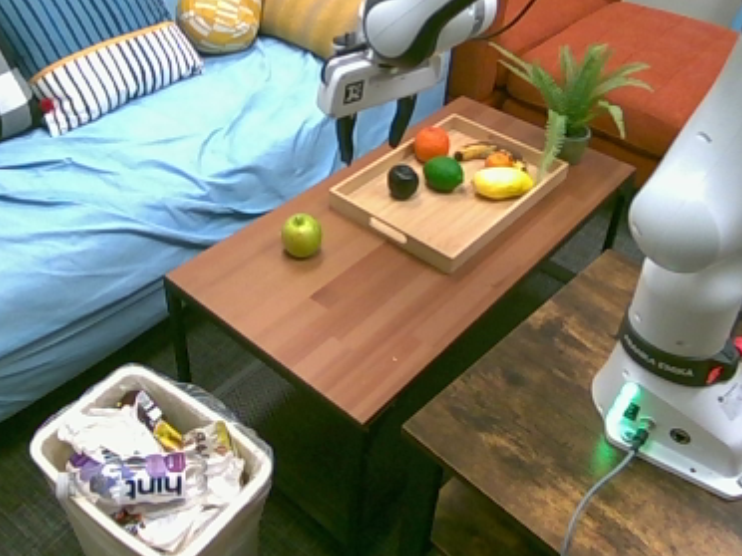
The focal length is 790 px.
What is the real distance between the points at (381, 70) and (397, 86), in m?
0.044
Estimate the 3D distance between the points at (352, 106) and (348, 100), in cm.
1.4
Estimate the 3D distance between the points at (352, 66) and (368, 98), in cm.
6.6
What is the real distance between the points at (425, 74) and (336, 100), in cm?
15.8
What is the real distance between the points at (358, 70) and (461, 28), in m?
0.166
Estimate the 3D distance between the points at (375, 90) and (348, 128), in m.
0.066
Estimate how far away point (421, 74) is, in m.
1.120
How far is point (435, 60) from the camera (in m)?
1.119
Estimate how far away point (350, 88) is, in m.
1.049
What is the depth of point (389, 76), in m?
1.083
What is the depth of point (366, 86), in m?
1.065
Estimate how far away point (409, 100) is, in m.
1.146
